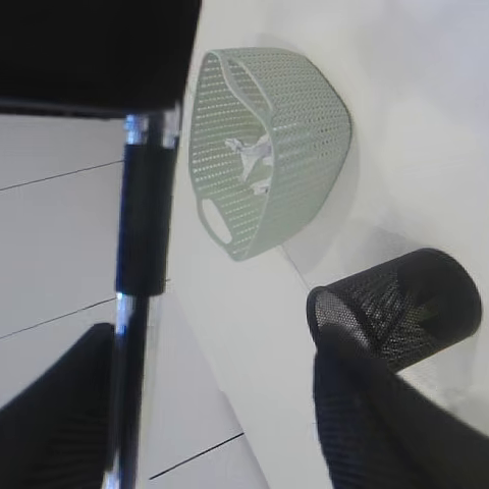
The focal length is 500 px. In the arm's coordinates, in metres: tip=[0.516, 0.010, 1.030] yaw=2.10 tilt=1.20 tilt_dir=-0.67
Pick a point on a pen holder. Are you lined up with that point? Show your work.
Pen holder: at (401, 307)
Going straight down, the gripper lands: right of the image
Error right in the image ≈ -0.101 m
Error up in the image ≈ -0.175 m
Image right, in the arm's axes = (cos(yaw), sin(yaw)) = (cos(2.10), sin(2.10)) = (-0.505, 0.863)
Image up, in the arm's axes = (-sin(yaw), cos(yaw)) = (-0.863, -0.505)
Move = error right × image right + error up × image up = -0.101 × (-0.505, 0.863) + (-0.175) × (-0.863, -0.505) = (0.202, 0.001) m
New position = tip + move = (0.516, 0.010) + (0.202, 0.001) = (0.718, 0.011) m
Distance to move = √(0.202² + 0.001²) = 0.202 m
Lined up (within 0.02 m)? 0.202 ≥ 0.02, so no
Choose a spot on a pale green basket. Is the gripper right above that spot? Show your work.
Pale green basket: at (289, 113)
Going straight down, the gripper lands: right of the image
Error right in the image ≈ -0.256 m
Error up in the image ≈ -0.096 m
Image right, in the arm's axes = (cos(yaw), sin(yaw)) = (cos(2.10), sin(2.10)) = (-0.505, 0.863)
Image up, in the arm's axes = (-sin(yaw), cos(yaw)) = (-0.863, -0.505)
Move = error right × image right + error up × image up = -0.256 × (-0.505, 0.863) + (-0.096) × (-0.863, -0.505) = (0.212, -0.172) m
New position = tip + move = (0.516, 0.010) + (0.212, -0.172) = (0.728, -0.162) m
Distance to move = √(0.212² + (-0.172)²) = 0.273 m
Lined up (within 0.02 m)? 0.273 ≥ 0.02, so no
